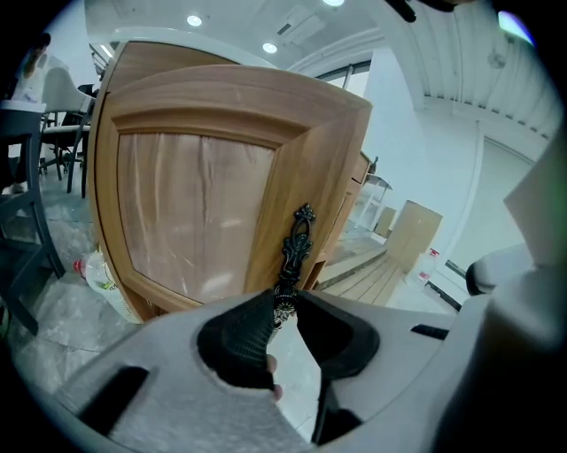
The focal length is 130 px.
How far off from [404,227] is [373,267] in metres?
1.087

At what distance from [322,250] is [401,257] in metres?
2.002

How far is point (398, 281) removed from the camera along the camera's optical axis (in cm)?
102.0

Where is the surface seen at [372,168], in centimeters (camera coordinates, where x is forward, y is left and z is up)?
(143.9, -114.8, 70.2)

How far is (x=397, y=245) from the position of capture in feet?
5.299

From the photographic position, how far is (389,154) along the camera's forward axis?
5.771ft

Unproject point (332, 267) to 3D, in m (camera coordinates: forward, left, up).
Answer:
(0.773, -0.311, -0.274)

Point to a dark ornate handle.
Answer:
(297, 244)

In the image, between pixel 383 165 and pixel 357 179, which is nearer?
pixel 357 179

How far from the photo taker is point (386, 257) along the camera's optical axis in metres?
1.542

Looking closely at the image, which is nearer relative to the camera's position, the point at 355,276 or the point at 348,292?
the point at 348,292

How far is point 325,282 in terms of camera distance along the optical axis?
25.77 inches

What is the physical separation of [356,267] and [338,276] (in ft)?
0.875

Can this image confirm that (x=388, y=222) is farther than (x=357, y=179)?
Yes

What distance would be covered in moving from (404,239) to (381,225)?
42.6 centimetres

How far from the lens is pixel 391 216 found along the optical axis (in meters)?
1.761

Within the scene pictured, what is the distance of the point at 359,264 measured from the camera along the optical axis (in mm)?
929

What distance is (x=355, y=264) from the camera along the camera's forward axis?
89.7 cm
